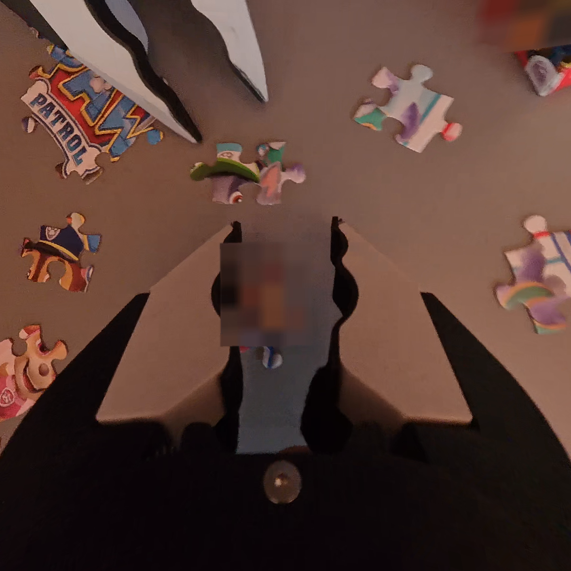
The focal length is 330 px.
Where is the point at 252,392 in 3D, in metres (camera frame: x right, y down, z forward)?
(-0.016, 0.051, 0.166)

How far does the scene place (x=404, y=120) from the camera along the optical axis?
16.0 cm

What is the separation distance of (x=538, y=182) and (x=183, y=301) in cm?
16.8

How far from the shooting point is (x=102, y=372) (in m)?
0.07

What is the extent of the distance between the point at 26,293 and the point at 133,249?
0.07 m

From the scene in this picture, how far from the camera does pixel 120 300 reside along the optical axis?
178mm

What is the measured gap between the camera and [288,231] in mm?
166

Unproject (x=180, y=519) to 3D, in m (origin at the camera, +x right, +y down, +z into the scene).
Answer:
(-0.015, 0.032, 0.049)

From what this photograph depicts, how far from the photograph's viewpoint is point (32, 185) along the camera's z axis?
0.19 metres

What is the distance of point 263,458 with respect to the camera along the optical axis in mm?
55

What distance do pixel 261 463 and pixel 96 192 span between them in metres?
0.18

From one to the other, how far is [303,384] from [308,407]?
10 mm

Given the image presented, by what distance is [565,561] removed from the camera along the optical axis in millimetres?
49

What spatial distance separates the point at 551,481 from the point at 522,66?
0.19m

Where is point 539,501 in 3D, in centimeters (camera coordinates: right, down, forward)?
(4.0, 3.3, 5.4)

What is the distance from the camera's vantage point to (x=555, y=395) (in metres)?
0.15

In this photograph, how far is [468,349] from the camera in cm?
7.8

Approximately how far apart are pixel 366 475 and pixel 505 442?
2.8 cm
